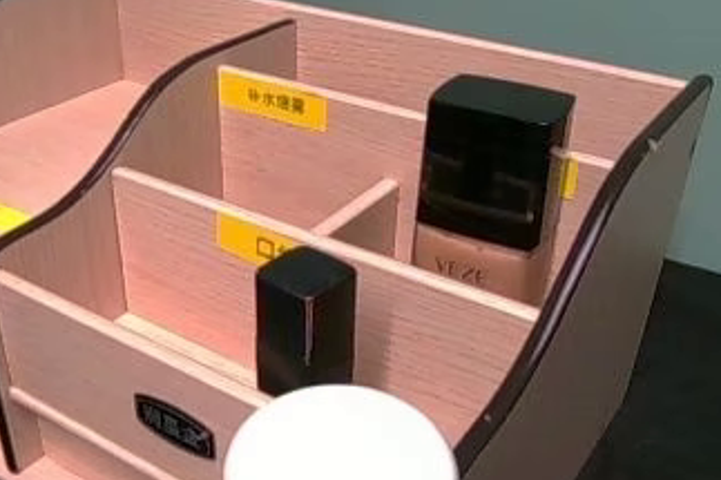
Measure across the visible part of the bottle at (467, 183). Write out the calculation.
Actual size ≈ 3.6 cm
Opposite edges: (422, 177), (546, 195)
Apparent size = √((546 - 422)² + (195 - 177)²) = 125 px
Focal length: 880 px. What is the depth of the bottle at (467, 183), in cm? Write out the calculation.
Distance from the camera = focal length · actual size / apparent size = 880 · 3.6 / 125 = 25.3 cm
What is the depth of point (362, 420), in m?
0.13
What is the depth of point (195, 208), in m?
0.29
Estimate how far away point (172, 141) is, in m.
0.33
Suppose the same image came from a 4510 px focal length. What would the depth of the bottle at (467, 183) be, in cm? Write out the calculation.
Distance from the camera = focal length · actual size / apparent size = 4510 · 3.6 / 125 = 129.9 cm
